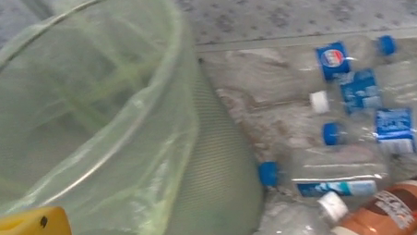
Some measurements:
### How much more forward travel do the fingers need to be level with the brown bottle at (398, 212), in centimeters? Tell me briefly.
Around 20.3 cm to go.

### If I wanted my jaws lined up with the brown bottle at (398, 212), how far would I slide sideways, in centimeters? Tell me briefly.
15.8 cm right, roughly.

